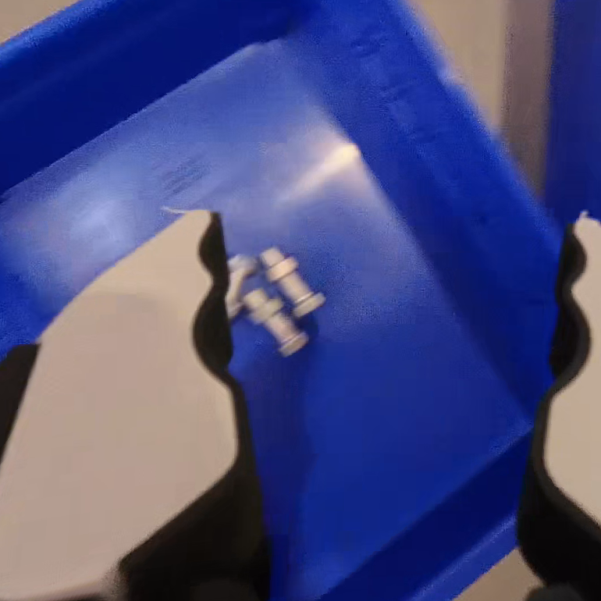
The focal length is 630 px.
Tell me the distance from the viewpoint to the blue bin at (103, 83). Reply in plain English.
From where the picture was taken, the blue bin at (103, 83) is about 27.3 cm away.
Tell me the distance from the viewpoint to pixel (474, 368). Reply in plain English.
From where the picture was taken, pixel (474, 368) is about 34.8 cm away.
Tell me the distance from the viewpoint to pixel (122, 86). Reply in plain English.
From where the picture was taken, pixel (122, 86) is about 28.6 cm away.
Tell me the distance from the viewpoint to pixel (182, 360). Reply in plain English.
From where the picture was taken, pixel (182, 360) is about 9.1 cm away.
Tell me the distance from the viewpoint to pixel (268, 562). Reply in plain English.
From where the picture was taken, pixel (268, 562) is about 34.2 cm away.
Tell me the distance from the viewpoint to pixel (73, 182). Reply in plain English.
From where the picture was taken, pixel (73, 182) is about 32.3 cm away.
